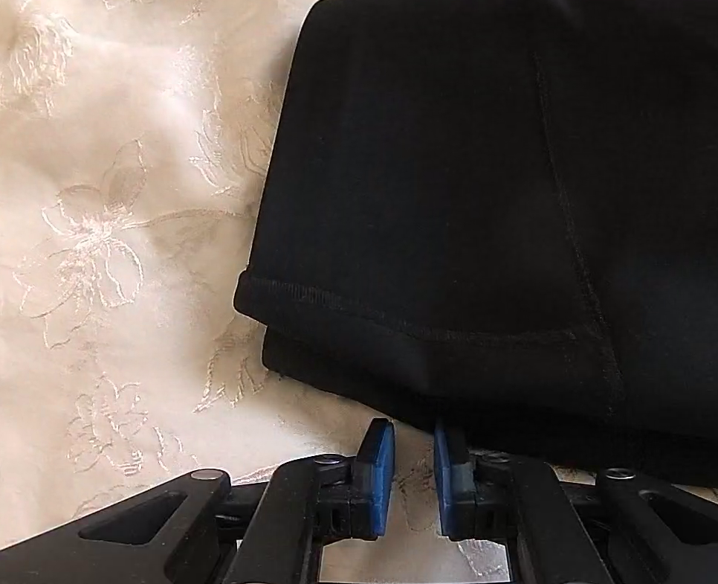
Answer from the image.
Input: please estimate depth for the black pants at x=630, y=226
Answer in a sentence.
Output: I'd say 14.0 centimetres.
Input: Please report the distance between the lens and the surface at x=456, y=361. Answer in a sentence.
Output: Its depth is about 14.6 centimetres.
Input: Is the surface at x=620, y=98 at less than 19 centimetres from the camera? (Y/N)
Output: Y
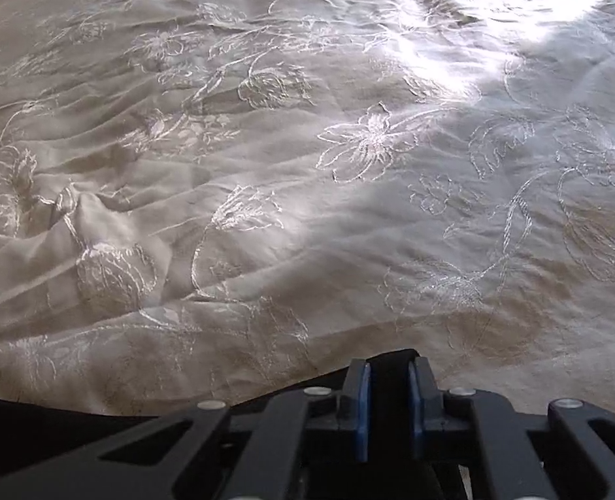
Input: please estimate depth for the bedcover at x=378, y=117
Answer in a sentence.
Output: I'd say 35.0 centimetres.
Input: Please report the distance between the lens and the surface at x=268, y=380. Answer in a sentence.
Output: Its depth is about 23.3 centimetres.
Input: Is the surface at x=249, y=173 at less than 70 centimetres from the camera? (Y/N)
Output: Y
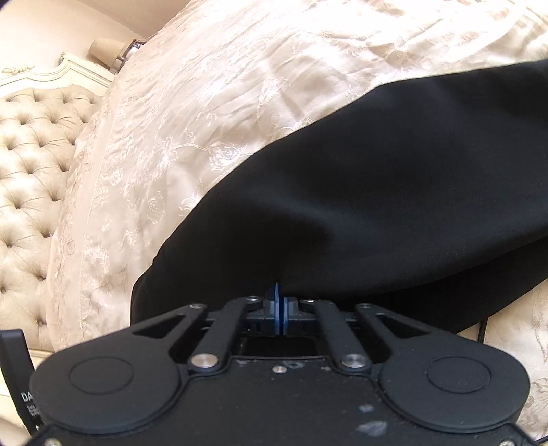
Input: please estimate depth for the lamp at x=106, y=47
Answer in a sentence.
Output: I'd say 119.6 centimetres.
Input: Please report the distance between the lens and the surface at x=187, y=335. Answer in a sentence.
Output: Its depth is about 7.0 centimetres.
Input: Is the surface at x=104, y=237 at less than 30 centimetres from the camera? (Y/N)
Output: N
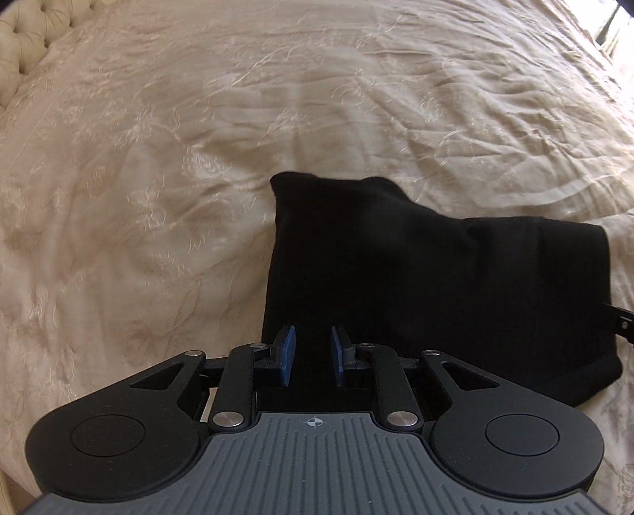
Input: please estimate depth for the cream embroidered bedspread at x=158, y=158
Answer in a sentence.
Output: I'd say 28.1 centimetres.
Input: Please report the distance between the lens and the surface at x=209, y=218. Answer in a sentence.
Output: Its depth is about 24.7 centimetres.
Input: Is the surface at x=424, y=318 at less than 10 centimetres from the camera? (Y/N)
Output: N
